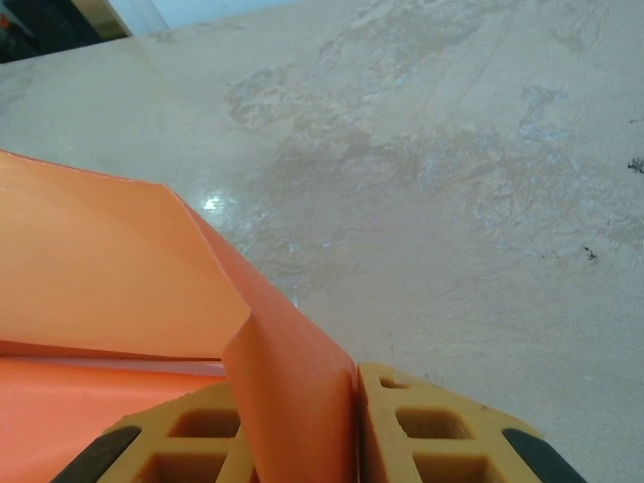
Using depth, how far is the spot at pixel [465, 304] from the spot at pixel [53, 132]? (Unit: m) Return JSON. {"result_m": 0.495}
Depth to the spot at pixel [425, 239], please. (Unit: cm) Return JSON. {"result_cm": 26.8}
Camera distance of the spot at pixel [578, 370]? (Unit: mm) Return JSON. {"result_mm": 208}
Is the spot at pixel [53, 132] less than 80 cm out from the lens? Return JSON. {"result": true}
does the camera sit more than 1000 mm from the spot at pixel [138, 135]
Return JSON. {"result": false}
